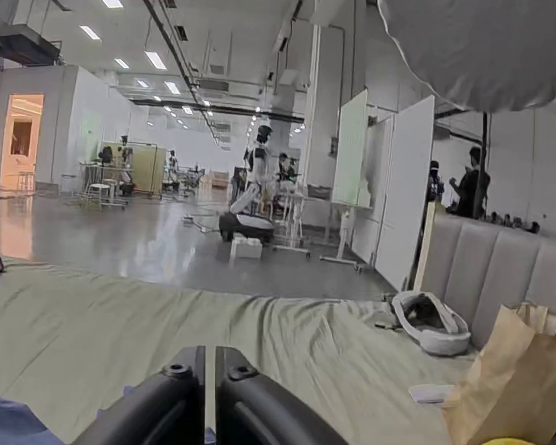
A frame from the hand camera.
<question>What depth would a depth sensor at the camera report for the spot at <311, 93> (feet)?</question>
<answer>About 19.0 ft.</answer>
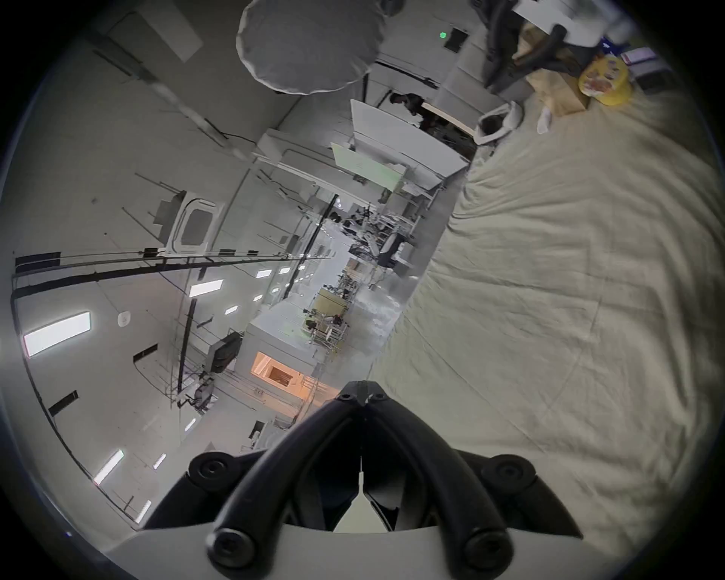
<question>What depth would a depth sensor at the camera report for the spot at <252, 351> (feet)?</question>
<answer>About 21.2 ft.</answer>
